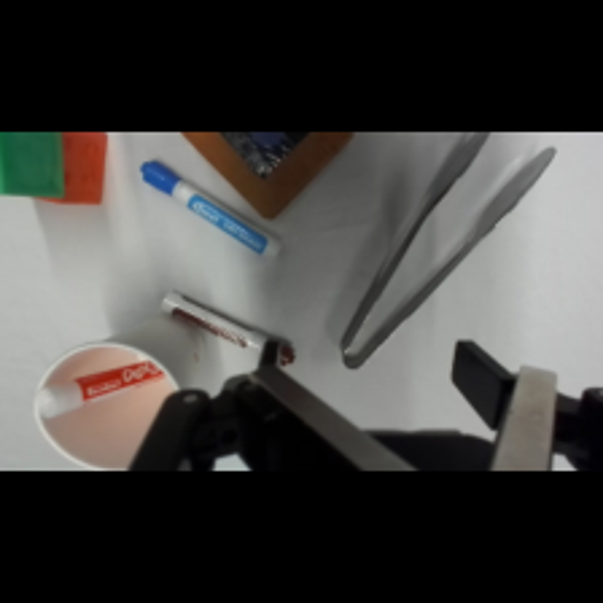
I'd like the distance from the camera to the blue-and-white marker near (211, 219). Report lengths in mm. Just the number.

259

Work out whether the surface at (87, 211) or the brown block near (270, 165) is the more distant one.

surface at (87, 211)

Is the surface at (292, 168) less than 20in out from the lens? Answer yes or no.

yes

